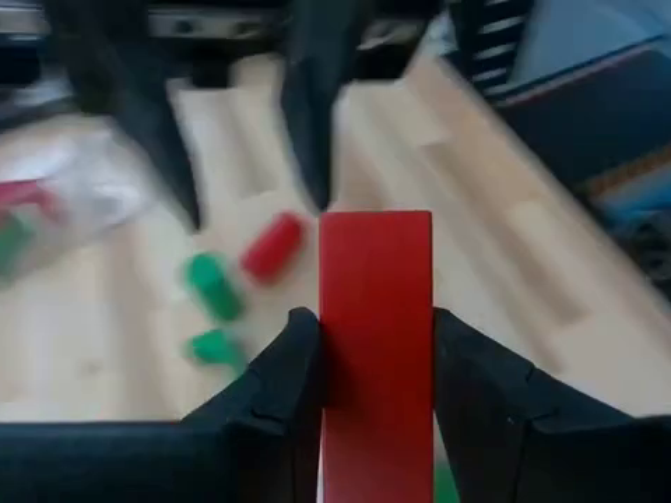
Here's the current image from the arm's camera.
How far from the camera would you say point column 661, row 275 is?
Approximately 33.0 cm.

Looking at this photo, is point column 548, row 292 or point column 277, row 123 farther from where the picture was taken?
Point column 277, row 123.

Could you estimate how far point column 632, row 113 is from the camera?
Approximately 152.4 cm.

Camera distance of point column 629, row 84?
Approximately 160.5 cm.

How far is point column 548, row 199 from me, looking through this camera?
Approximately 40.0 cm.

